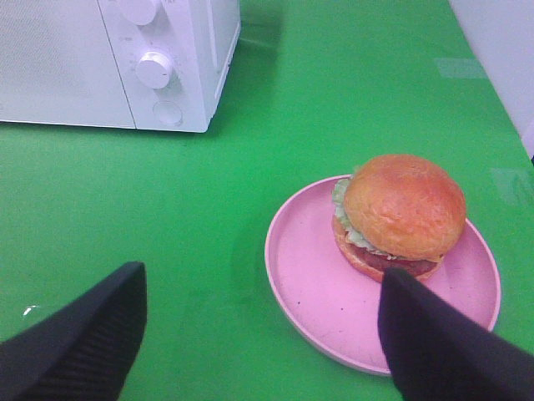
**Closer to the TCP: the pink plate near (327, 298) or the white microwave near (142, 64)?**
The pink plate.

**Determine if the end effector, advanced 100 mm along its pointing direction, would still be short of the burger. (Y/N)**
Y.

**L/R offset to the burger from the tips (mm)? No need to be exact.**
Right: 104 mm.

